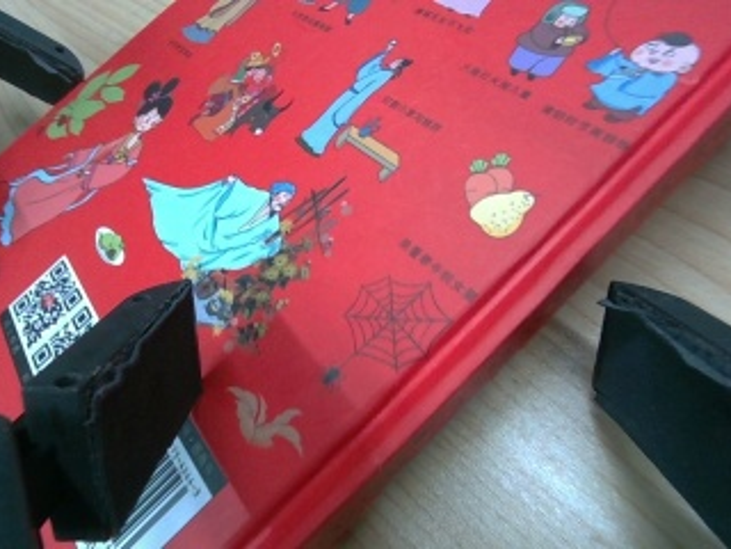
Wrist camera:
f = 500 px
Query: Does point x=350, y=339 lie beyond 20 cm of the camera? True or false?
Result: false
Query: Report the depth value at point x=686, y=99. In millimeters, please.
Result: 82 mm
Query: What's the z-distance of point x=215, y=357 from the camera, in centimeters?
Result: 8.8 cm
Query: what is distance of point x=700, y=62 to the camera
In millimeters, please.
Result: 84 mm
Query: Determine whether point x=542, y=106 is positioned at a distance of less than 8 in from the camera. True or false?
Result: true
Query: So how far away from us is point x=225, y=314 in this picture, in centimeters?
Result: 9.2 cm
